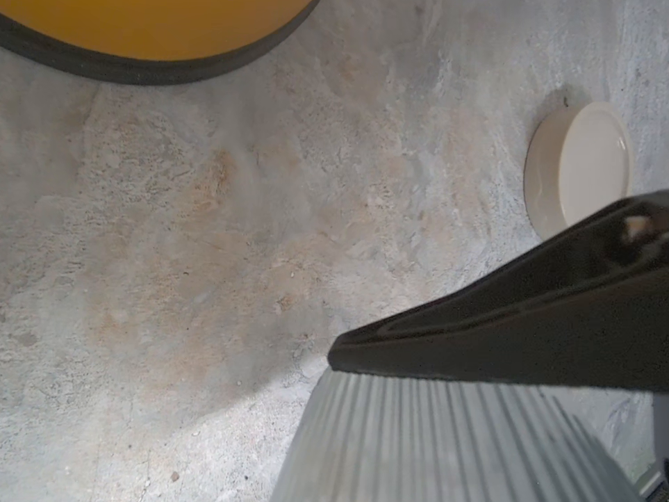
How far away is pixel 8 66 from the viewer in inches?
5.67

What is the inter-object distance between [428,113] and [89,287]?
0.618ft

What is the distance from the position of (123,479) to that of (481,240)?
0.226 metres

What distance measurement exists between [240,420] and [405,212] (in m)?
0.130

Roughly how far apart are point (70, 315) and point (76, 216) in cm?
3.4

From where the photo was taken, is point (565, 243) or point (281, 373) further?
point (281, 373)

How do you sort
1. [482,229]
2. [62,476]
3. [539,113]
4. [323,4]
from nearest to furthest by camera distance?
[62,476] → [323,4] → [482,229] → [539,113]

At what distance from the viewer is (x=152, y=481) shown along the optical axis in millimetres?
171

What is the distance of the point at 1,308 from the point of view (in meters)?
0.140

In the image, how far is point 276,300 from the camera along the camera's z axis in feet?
0.683

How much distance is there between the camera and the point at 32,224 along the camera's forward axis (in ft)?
0.482

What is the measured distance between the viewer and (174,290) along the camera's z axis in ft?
0.585

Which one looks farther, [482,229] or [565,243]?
[482,229]

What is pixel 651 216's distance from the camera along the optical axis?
106mm

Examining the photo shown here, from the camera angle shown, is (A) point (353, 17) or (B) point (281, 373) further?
(A) point (353, 17)

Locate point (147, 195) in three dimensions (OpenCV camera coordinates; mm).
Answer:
(-73, -20, 173)

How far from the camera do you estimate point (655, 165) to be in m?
0.414

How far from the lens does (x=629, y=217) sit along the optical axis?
4.26 inches

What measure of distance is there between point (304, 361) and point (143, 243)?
0.300 ft

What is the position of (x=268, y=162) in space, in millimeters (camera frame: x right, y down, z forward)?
(-30, -35, 206)

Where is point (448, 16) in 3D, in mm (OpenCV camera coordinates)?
(54, -110, 272)

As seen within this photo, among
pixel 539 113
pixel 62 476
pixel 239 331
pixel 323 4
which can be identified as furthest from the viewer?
pixel 539 113

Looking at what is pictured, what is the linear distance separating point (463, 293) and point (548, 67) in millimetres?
247
